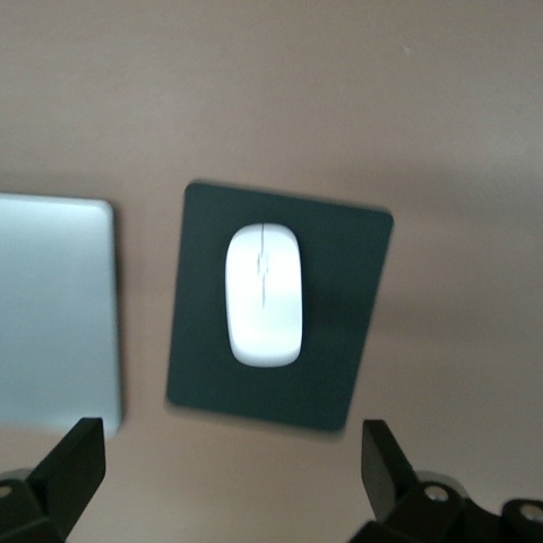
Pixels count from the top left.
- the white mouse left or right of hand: right
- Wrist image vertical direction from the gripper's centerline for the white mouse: up
